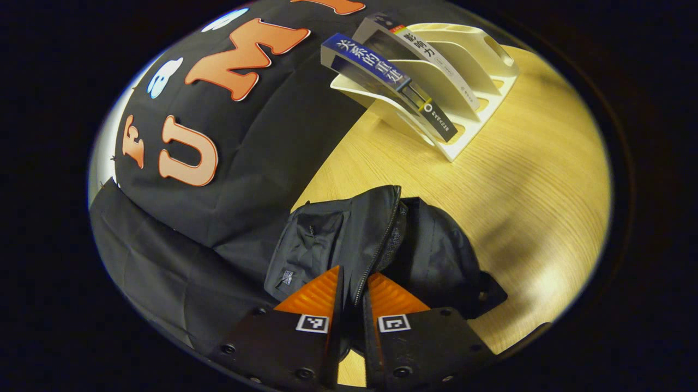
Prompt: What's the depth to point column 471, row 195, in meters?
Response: 0.183

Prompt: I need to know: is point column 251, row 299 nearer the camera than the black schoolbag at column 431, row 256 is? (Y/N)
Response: N

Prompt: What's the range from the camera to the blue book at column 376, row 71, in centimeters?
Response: 15.6

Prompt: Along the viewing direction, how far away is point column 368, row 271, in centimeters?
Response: 12.0

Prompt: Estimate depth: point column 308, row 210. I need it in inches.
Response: 17.3

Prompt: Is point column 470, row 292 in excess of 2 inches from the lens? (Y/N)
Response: Y

